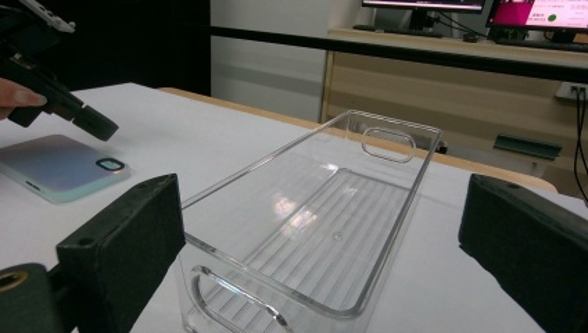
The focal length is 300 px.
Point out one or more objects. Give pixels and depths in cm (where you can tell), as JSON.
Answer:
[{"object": "phone", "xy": [58, 167], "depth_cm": 30.1}, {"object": "clear plastic tray", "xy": [311, 222]}]

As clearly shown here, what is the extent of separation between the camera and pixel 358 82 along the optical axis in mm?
1448

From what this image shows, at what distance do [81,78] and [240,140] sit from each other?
3.551ft

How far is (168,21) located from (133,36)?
0.202 meters

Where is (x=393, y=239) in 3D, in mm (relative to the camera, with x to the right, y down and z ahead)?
(46, 34, 138)

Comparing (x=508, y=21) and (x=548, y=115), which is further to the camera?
(x=508, y=21)

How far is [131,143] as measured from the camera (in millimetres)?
390

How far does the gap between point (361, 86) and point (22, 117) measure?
1.338 metres

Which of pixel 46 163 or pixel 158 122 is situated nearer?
pixel 46 163

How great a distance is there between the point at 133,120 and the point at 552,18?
1.677 m

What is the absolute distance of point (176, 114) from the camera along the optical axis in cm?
50.6

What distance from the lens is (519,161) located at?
1.239m

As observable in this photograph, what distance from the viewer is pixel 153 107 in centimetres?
53.2

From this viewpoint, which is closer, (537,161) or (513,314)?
(513,314)

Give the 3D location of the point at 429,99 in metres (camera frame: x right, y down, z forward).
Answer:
(0.596, -0.291, 1.315)

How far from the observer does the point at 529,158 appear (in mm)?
1204

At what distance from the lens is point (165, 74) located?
1497mm

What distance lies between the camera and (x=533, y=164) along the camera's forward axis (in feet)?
3.981
